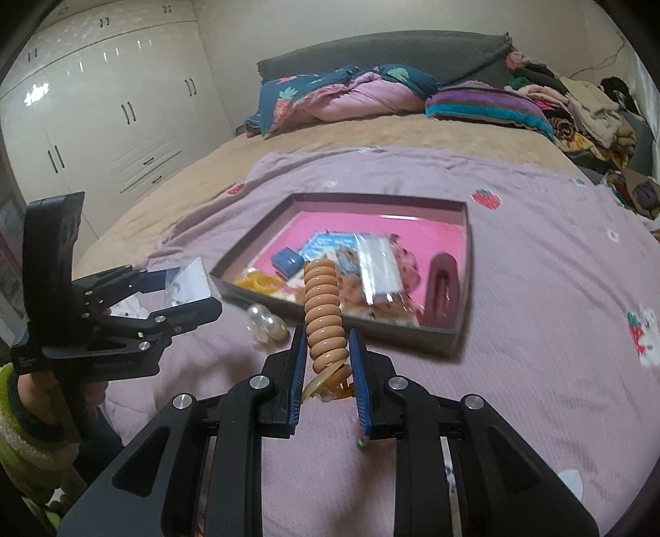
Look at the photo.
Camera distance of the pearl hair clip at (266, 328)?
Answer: about 245 millimetres
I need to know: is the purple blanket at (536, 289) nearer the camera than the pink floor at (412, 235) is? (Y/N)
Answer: Y
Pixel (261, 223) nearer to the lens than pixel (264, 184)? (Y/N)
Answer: Y
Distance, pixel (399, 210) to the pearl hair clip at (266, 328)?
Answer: about 264 millimetres
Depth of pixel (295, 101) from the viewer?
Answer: about 1076 millimetres
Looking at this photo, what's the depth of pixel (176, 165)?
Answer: about 1999 millimetres
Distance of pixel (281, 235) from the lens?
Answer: about 415 millimetres
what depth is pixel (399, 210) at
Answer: about 375 millimetres
